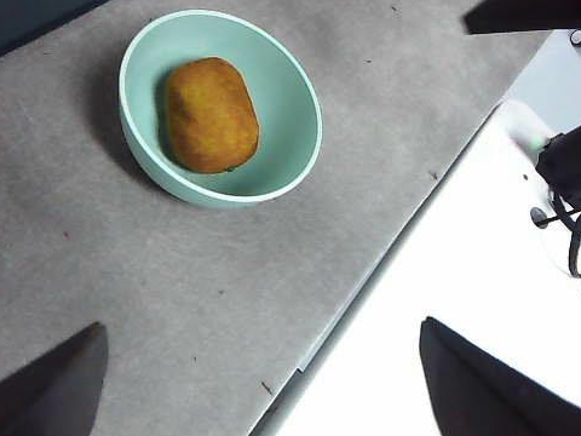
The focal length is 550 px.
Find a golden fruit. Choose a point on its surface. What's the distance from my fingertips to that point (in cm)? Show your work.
Where the fingertips would meet: at (270, 335), depth ≈ 12.3 cm
Golden fruit: at (212, 114), depth ≈ 31.3 cm
Forward = object depth − fingertip depth = 31.3 − 12.3 = 19.0 cm
Right of the fingertips ≈ -3.1 cm
Down from the fingertips ≈ -8.0 cm
Total distance = √(forward² + right² + down²) = √(19.0² + (-3.1)² + (-8.0)²) = 20.8 cm
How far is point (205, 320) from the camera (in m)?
0.313
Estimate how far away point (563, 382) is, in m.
0.413
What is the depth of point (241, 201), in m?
0.288
